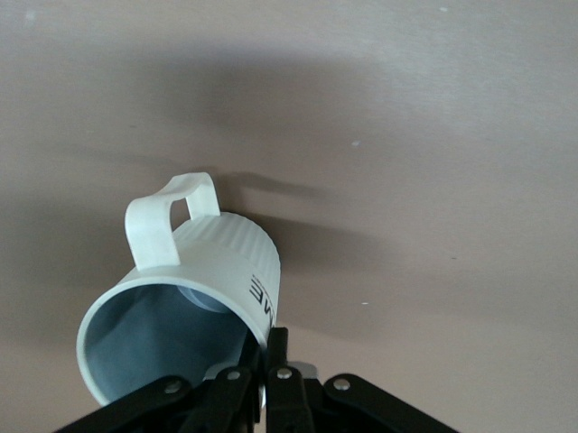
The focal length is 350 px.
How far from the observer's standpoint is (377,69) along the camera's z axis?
185 millimetres

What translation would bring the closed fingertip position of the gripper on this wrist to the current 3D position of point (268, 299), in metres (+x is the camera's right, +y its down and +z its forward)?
(0.000, -0.021, 0.002)

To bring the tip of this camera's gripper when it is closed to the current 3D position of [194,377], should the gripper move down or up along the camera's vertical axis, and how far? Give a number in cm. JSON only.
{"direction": "down", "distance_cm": 2.4}

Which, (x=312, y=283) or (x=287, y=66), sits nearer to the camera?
(x=287, y=66)

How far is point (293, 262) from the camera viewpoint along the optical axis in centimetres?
23.7

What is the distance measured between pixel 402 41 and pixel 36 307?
324 millimetres

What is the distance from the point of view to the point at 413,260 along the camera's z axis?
0.227 metres

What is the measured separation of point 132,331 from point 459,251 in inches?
7.70

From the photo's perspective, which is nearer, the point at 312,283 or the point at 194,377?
the point at 194,377

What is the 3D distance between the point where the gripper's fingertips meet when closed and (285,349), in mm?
27

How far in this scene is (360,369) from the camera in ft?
0.877

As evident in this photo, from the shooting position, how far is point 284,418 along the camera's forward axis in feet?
0.290

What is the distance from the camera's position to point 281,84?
0.193 meters

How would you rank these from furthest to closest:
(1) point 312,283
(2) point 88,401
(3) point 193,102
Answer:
(2) point 88,401 → (1) point 312,283 → (3) point 193,102

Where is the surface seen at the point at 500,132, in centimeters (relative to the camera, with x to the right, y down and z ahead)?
(11.5, -4.7, 19.1)

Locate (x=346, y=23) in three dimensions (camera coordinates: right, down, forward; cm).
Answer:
(2.8, -10.0, 17.8)

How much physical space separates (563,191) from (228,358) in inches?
8.47

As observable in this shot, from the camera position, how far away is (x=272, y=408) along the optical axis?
93 mm

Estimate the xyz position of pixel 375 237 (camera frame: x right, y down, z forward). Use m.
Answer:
(0.054, 0.013, 0.223)

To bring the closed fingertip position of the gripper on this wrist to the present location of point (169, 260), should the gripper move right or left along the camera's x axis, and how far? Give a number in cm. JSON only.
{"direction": "left", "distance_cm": 4.0}

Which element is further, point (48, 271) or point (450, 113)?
point (48, 271)

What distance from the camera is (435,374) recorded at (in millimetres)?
262

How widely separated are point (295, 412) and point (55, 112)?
224 mm

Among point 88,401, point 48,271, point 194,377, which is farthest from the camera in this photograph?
point 88,401

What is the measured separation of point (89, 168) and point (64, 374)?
20.2 cm

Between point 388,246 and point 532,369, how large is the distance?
0.481 feet

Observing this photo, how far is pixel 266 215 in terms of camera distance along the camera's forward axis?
22.5cm
